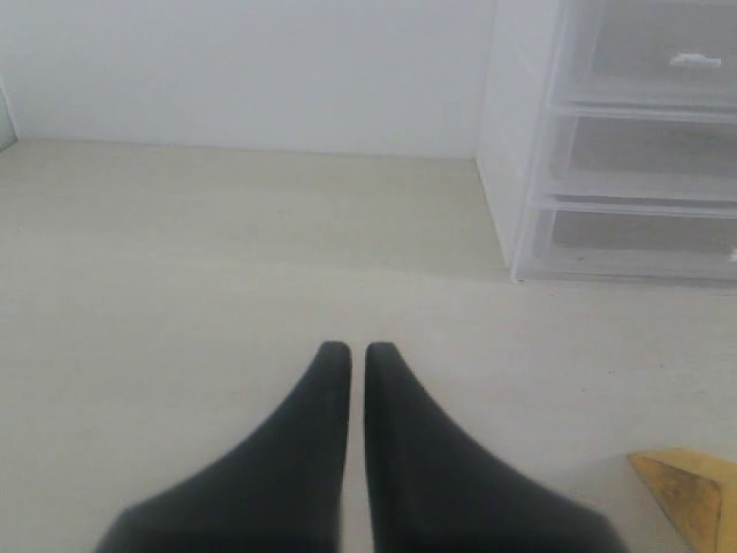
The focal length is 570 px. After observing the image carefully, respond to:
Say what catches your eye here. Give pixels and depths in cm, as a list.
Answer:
- sponge (691, 495): 28.4 cm

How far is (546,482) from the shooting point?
1.048 ft

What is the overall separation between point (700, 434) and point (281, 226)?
381 millimetres

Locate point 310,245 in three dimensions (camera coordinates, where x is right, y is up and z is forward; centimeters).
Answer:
(-5.2, 0.5, 52.8)

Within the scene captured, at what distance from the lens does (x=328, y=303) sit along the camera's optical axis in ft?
1.493

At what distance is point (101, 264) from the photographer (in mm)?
498

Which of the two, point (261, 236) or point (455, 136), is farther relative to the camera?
point (455, 136)

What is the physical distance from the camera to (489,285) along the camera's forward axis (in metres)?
0.479

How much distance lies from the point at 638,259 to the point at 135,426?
40.2 cm

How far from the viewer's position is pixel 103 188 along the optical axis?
0.626 m

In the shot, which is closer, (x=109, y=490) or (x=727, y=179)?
(x=109, y=490)

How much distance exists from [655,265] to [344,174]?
13.43 inches

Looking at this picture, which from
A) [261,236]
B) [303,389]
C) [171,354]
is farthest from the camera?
[261,236]

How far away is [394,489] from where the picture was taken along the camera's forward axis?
0.066 meters

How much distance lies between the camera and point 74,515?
0.300 m

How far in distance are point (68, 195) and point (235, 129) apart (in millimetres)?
202

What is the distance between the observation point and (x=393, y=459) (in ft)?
0.238

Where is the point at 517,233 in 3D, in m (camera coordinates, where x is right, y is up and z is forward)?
(0.125, 0.014, 0.467)
